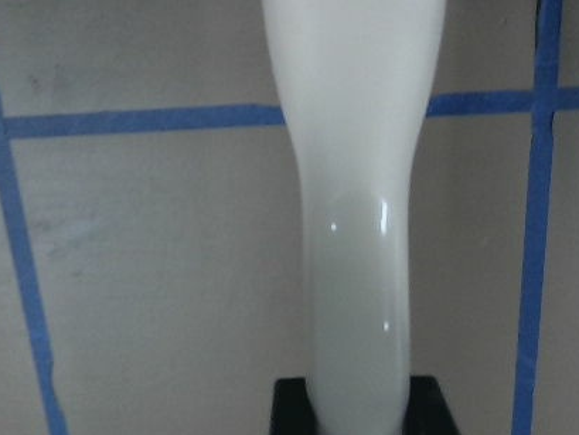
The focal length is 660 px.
Tell me the distance from the camera to the surface at column 453, row 135. No need to be exact. Say it as you would aloud.
Twenty-eight centimetres
Between the surface at column 334, row 204 and the surface at column 140, row 193, what's closest to the camera?
The surface at column 334, row 204
I want to know how far the surface at column 140, row 193 is from the surface at column 13, row 197. No need to be exact. Say it as you would aloud.
Six centimetres
When you look at this picture and think about how far things are from the camera, which would you say is nearer, the surface at column 187, row 143 or the surface at column 319, row 336?
The surface at column 319, row 336
What's the camera depth reading for the surface at column 13, row 197? No need to be exact. Say it as you would aloud.
Thirty centimetres
How far is the surface at column 453, row 135 located from the surface at column 486, row 201? No need to be exact. Say it as you would aloud.
Three centimetres
